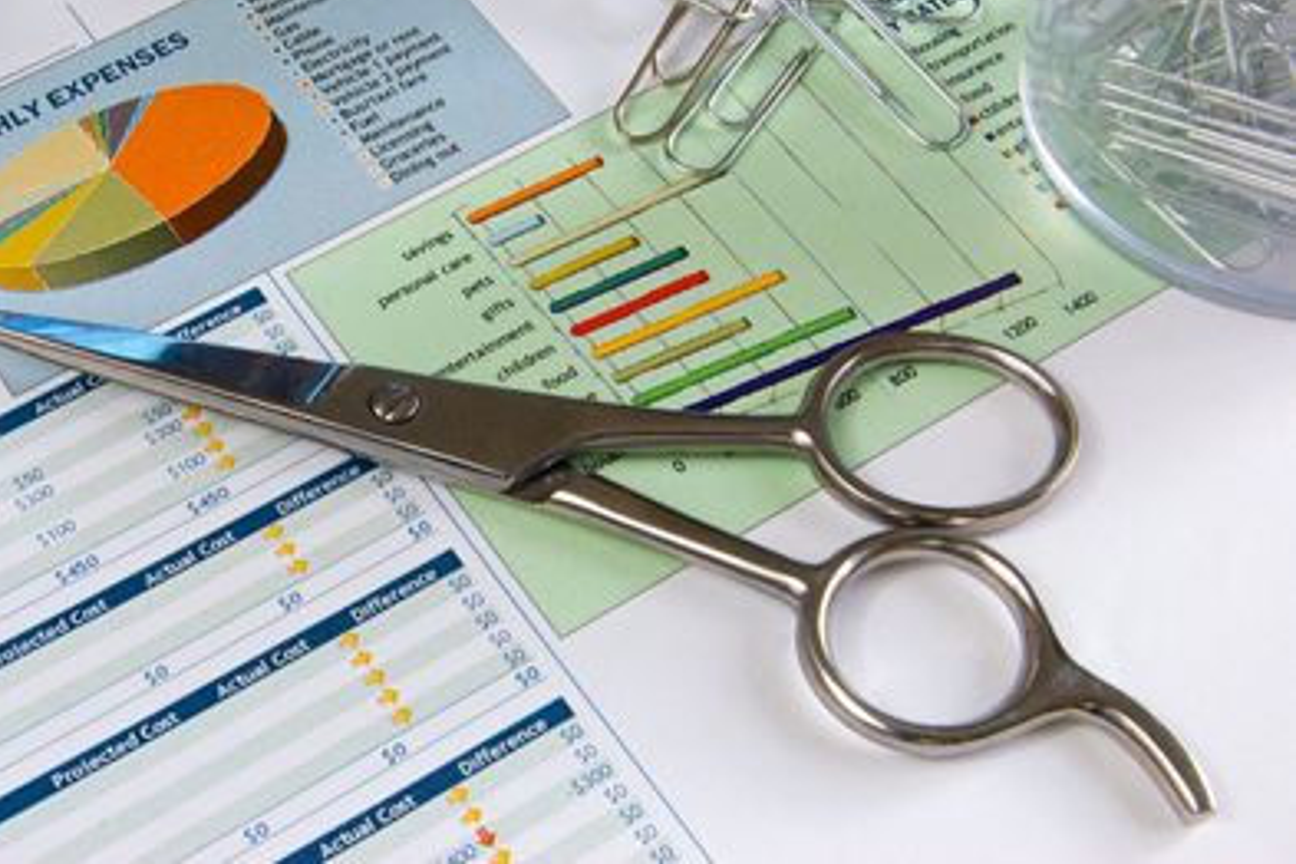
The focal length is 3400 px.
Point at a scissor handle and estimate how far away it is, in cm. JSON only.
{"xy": [849, 568], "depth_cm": 38.0}
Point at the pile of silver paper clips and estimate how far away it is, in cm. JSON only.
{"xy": [753, 21], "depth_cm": 43.4}
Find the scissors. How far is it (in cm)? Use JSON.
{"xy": [558, 483], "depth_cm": 39.1}
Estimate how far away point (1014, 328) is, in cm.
40.5
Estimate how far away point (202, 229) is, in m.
0.422
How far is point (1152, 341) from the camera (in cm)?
40.3
